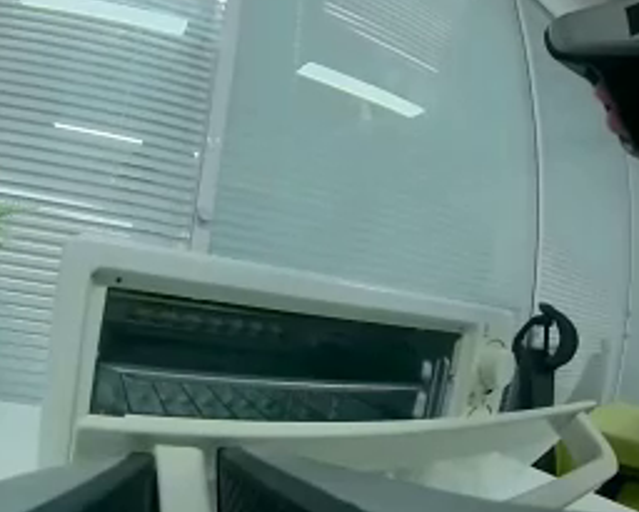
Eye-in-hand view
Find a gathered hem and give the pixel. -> I can't see the gathered hem here.
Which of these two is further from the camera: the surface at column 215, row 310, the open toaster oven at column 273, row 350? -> the open toaster oven at column 273, row 350
